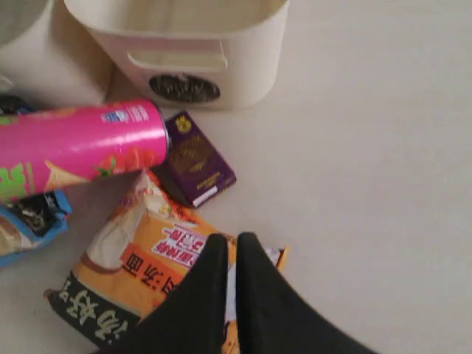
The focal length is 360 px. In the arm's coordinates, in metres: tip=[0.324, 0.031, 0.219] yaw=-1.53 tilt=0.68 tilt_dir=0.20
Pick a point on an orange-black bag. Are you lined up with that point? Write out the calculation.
Orange-black bag: at (140, 273)
Where the gripper would land, going straight down: (258, 272)
Gap right in the picture ≈ -0.094 m
Gap up in the picture ≈ -0.003 m
Picture right, in the arm's axes = (cos(yaw), sin(yaw)) = (cos(-1.53), sin(-1.53)) = (0.041, -0.999)
Picture up, in the arm's axes = (-sin(yaw), cos(yaw)) = (0.999, 0.041)
Move = gap right × picture right + gap up × picture up = -0.094 × (0.041, -0.999) + (-0.003) × (0.999, 0.041) = (-0.007, 0.094) m
New position = tip + move = (0.324, 0.031) + (-0.007, 0.094) = (0.317, 0.125) m
Distance to move = √((-0.007)² + 0.094²) = 0.094 m
Lined up (within 0.02 m)? 0.094 ≥ 0.02, so no
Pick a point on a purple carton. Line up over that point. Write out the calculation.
Purple carton: at (195, 159)
Where the gripper would land, going straight down: (258, 272)
Gap right in the picture ≈ -0.058 m
Gap up in the picture ≈ 0.100 m
Picture right, in the arm's axes = (cos(yaw), sin(yaw)) = (cos(-1.53), sin(-1.53)) = (0.041, -0.999)
Picture up, in the arm's axes = (-sin(yaw), cos(yaw)) = (0.999, 0.041)
Move = gap right × picture right + gap up × picture up = -0.058 × (0.041, -0.999) + 0.100 × (0.999, 0.041) = (0.098, 0.062) m
New position = tip + move = (0.324, 0.031) + (0.098, 0.062) = (0.422, 0.093) m
Distance to move = √(0.098² + 0.062²) = 0.116 m
Lined up already (within 0.02 m)? 0.116 ≥ 0.02, so no
